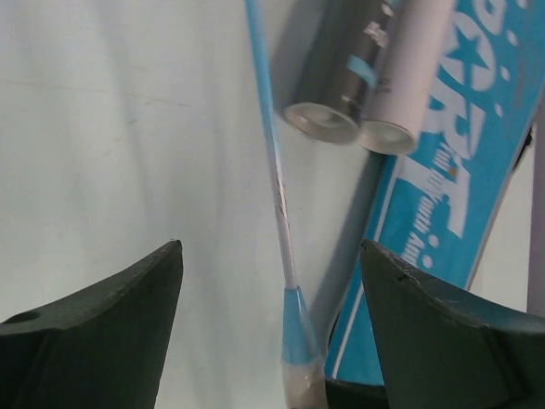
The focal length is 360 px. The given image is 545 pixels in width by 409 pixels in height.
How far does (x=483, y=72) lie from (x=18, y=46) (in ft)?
1.628

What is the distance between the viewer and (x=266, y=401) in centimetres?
32.7

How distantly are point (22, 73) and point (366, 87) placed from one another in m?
0.240

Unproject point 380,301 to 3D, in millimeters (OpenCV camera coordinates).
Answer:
(36, 33, 121)

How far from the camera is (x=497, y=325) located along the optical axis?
0.200 feet

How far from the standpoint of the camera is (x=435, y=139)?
400 mm

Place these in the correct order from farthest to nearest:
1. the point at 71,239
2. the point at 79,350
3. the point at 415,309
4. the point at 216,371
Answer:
the point at 216,371
the point at 71,239
the point at 415,309
the point at 79,350

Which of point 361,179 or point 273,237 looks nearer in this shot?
point 273,237

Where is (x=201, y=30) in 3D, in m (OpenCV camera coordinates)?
(-0.055, -0.134, 0.275)

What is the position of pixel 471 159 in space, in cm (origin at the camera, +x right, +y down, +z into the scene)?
(23.7, -5.4, 42.3)

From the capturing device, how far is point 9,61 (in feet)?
0.679

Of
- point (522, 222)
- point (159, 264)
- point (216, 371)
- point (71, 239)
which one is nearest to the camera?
point (159, 264)

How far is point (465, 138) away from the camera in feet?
1.391

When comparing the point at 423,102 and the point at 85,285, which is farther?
the point at 423,102

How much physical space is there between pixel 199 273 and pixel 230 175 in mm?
83

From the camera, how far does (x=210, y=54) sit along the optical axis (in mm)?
280

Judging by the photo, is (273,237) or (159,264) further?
(273,237)

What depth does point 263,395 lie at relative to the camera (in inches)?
12.79

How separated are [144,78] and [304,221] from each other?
18.4cm

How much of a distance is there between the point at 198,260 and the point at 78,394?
0.693 feet

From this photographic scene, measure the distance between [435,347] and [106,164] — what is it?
0.225 metres

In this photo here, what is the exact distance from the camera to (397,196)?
0.369 metres

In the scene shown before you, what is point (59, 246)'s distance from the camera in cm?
22.4
